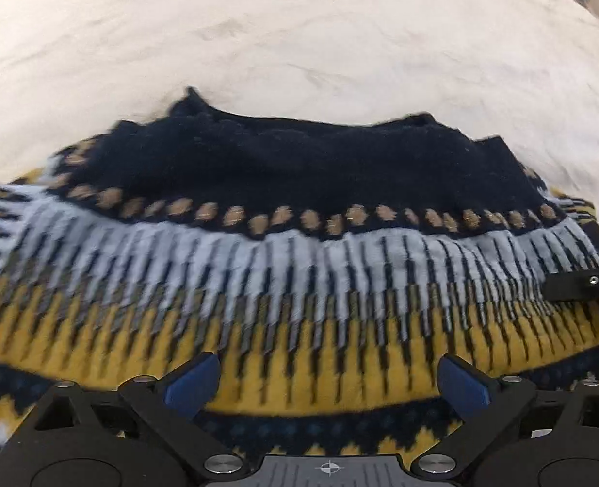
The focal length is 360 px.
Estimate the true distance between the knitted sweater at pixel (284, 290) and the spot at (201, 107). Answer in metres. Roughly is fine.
Approximately 0.15 m.
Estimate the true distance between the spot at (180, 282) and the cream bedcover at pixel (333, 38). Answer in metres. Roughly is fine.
Approximately 0.28 m.
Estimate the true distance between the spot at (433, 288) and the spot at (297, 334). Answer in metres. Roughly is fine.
Approximately 0.07 m.
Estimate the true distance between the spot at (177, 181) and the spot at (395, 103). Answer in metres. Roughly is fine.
Approximately 0.18 m.
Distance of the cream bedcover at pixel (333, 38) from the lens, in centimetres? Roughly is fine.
Approximately 32 cm.
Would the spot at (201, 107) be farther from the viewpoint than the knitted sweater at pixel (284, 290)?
Yes.
